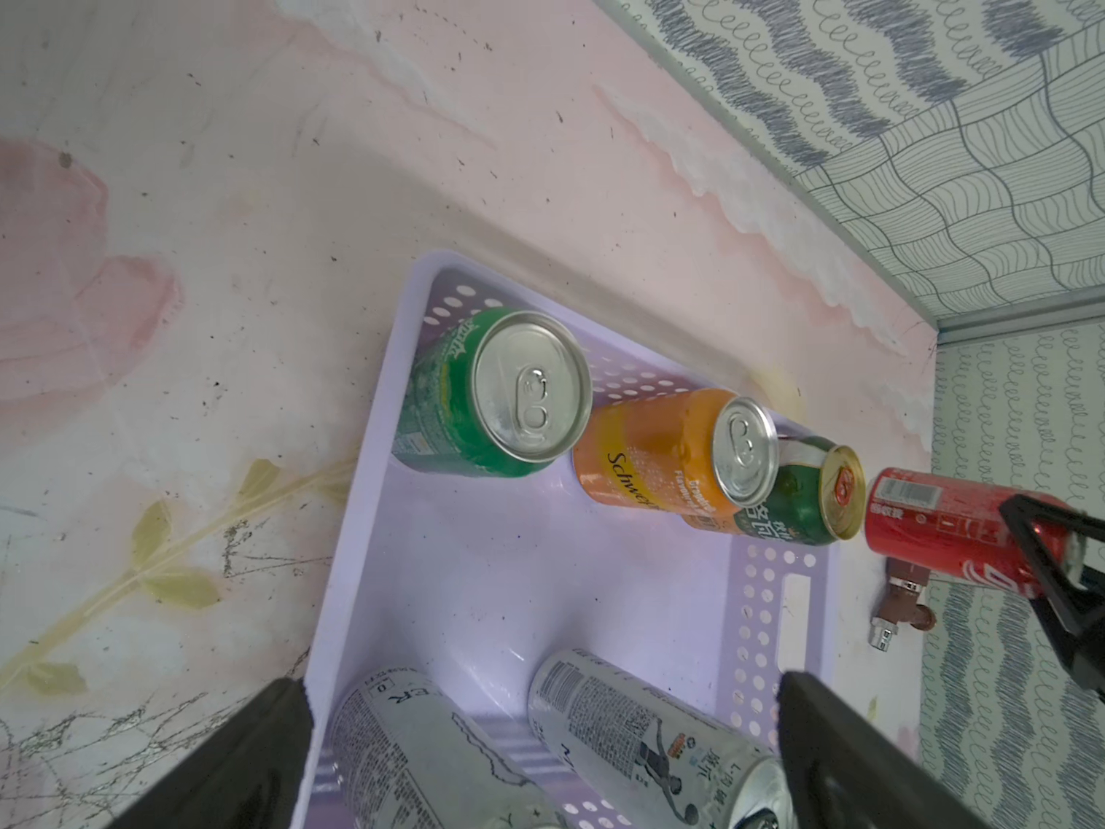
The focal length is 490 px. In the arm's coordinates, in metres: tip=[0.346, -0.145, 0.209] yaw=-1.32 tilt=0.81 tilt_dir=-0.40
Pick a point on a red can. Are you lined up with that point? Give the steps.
Red can: at (937, 523)
Where the gripper would land if it went straight down: (344, 580)
Offset right in the image: about 0.371 m
Offset up in the image: about 0.021 m
Image right, in the arm's axes = (cos(yaw), sin(yaw)) = (cos(-1.32), sin(-1.32)) = (0.248, -0.969)
Image up, in the arm's axes = (-sin(yaw), cos(yaw)) = (0.969, 0.248)
Move = offset right * image right + offset up * image up = 0.371 * (0.248, -0.969) + 0.021 * (0.969, 0.248) = (0.112, -0.354) m
Target = tip + move = (0.346, -0.145) + (0.112, -0.354) = (0.458, -0.499) m
Distance to move = sqrt(0.112^2 + (-0.354)^2) = 0.371 m
Lined up (within 0.02 m)? 0.371 >= 0.02, so no
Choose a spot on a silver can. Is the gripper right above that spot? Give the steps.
Silver can: at (699, 785)
Where the gripper would land if it went straight down: (344, 580)
Offset right in the image: about 0.115 m
Offset up in the image: about -0.070 m
Image right, in the arm's axes = (cos(yaw), sin(yaw)) = (cos(-1.32), sin(-1.32)) = (0.248, -0.969)
Image up, in the arm's axes = (-sin(yaw), cos(yaw)) = (0.969, 0.248)
Move = offset right * image right + offset up * image up = 0.115 * (0.248, -0.969) + (-0.070) * (0.969, 0.248) = (-0.039, -0.129) m
Target = tip + move = (0.346, -0.145) + (-0.039, -0.129) = (0.307, -0.274) m
Distance to move = sqrt((-0.039)^2 + (-0.129)^2) = 0.135 m
Lined up (within 0.02 m)? 0.135 >= 0.02, so no
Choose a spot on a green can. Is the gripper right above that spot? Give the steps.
Green can: at (495, 411)
Where the gripper would land if it went straight down: (344, 580)
Offset right in the image: about 0.028 m
Offset up in the image: about 0.067 m
Image right, in the arm's axes = (cos(yaw), sin(yaw)) = (cos(-1.32), sin(-1.32)) = (0.248, -0.969)
Image up, in the arm's axes = (-sin(yaw), cos(yaw)) = (0.969, 0.248)
Move = offset right * image right + offset up * image up = 0.028 * (0.248, -0.969) + 0.067 * (0.969, 0.248) = (0.072, -0.011) m
Target = tip + move = (0.346, -0.145) + (0.072, -0.011) = (0.418, -0.156) m
Distance to move = sqrt(0.072^2 + (-0.011)^2) = 0.073 m
Lined up (within 0.02 m)? 0.073 >= 0.02, so no
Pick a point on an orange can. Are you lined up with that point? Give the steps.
Orange can: at (679, 453)
Where the gripper would land if it went straight down: (344, 580)
Offset right in the image: about 0.140 m
Offset up in the image: about 0.059 m
Image right, in the arm's axes = (cos(yaw), sin(yaw)) = (cos(-1.32), sin(-1.32)) = (0.248, -0.969)
Image up, in the arm's axes = (-sin(yaw), cos(yaw)) = (0.969, 0.248)
Move = offset right * image right + offset up * image up = 0.140 * (0.248, -0.969) + 0.059 * (0.969, 0.248) = (0.092, -0.121) m
Target = tip + move = (0.346, -0.145) + (0.092, -0.121) = (0.438, -0.266) m
Distance to move = sqrt(0.092^2 + (-0.121)^2) = 0.152 m
Lined up (within 0.02 m)? 0.152 >= 0.02, so no
